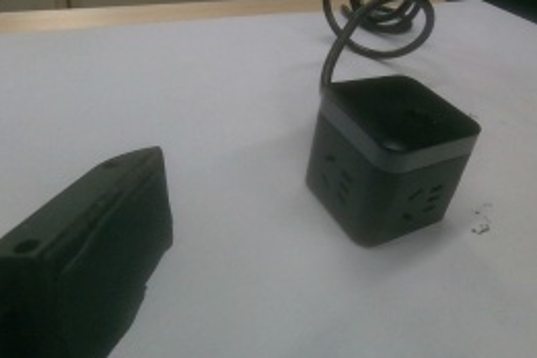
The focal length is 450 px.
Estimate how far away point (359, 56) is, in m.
0.40
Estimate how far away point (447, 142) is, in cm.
19.4
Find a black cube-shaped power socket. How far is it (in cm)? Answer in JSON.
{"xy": [391, 157], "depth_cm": 18.1}
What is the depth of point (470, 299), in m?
0.20
